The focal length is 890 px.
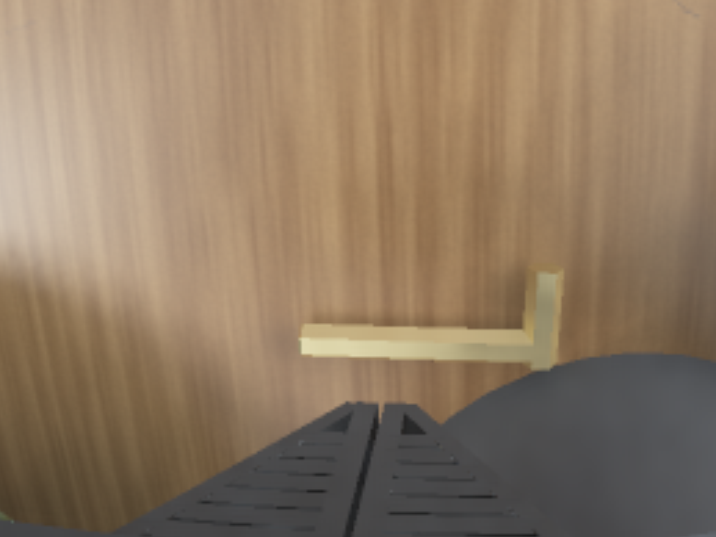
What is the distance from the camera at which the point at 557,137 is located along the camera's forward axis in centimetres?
12.4

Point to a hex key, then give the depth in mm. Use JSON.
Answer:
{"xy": [454, 341], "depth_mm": 131}

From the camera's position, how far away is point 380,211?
0.130 meters

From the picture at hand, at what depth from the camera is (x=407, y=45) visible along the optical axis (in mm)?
122

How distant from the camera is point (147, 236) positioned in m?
0.135

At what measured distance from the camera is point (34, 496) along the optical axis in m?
0.155
